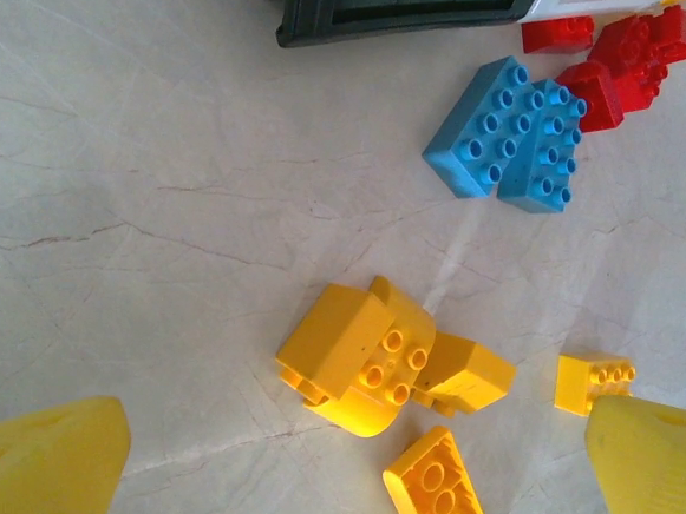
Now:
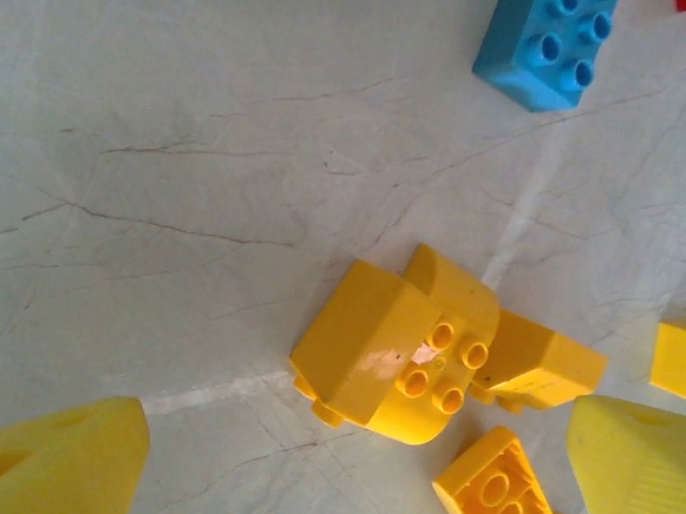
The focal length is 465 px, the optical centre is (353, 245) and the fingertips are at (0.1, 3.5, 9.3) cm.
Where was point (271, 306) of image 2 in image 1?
[265, 314]
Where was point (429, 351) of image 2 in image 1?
[384, 352]
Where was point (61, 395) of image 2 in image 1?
[101, 373]
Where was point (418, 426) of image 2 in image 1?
[374, 415]
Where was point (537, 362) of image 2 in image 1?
[464, 365]
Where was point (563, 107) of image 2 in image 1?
[480, 194]
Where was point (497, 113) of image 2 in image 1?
[435, 184]
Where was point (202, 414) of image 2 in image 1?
[205, 399]
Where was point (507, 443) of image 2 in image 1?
[442, 436]
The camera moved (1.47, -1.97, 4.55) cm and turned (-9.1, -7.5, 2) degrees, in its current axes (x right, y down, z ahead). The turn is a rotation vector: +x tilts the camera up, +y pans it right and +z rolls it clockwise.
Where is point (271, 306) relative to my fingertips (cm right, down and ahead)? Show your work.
Match in image 1: (265, 314)
Lens distortion: small
With the camera's turn undone = (265, 314) rotated by (9.1, 7.5, -2) degrees = (329, 241)
Disparity in y = 241 - 306 = -65 px
Pixels from centre = 241 - 245 = -4 px
Depth = (focal length * move down - pixels from centre * move ahead) / disparity = (465 * (-1.97) - (-4) * 4.55) / (-65) = (-916.05 - (-18.2)) / (-65) = -897.85 / (-65) = 13.8 cm
Right of the camera = (x - centre x) * depth / focal length = (271 - 353) * 13.8 / 465 = -2.4 cm
Down from the camera = (y - centre y) * depth / focal length = (306 - 245) * 13.8 / 465 = 1.8 cm
Offset = (right, down, depth) - fingertips = (-2.4, 1.8, 13.8) - (0.1, 3.5, 9.3) = (-2.5, -1.7, 4.5) cm
Between the fingers? no
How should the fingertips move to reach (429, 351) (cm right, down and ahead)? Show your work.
Match in image 1: (384, 352)
Lens distortion: small
With the camera's turn undone = (384, 352) rotated by (9.1, 7.5, -2) degrees = (447, 275)
Disparity in y = 275 - 351 = -76 px
Pixels from centre = 275 - 245 = 30 px
Depth = (focal length * move down - pixels from centre * move ahead) / disparity = (465 * (-1.97) - 30 * 4.55) / (-76) = (-916.05 - 136.5) / (-76) = -1052.55 / (-76) = 13.8 cm
Right of the camera = (x - centre x) * depth / focal length = (429 - 353) * 13.8 / 465 = 2.3 cm
Down from the camera = (y - centre y) * depth / focal length = (351 - 245) * 13.8 / 465 = 3.1 cm
Offset = (right, down, depth) - fingertips = (2.3, 3.1, 13.8) - (0.1, 3.5, 9.3) = (2.2, -0.4, 4.5) cm
Between the fingers? no
